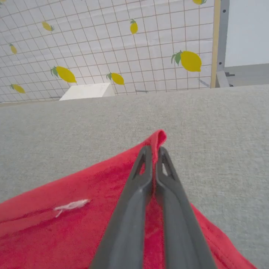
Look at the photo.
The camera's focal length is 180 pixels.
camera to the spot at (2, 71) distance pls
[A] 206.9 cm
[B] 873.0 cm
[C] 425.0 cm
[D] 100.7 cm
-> D
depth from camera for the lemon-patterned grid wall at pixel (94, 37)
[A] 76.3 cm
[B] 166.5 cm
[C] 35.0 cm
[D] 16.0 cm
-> A
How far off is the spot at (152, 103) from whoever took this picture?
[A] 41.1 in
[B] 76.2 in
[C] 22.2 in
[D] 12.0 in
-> D
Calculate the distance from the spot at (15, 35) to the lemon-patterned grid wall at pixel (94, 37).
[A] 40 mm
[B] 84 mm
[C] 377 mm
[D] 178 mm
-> C
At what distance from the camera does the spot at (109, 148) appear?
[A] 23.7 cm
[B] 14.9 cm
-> A
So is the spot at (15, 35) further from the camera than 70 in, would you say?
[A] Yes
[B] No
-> B
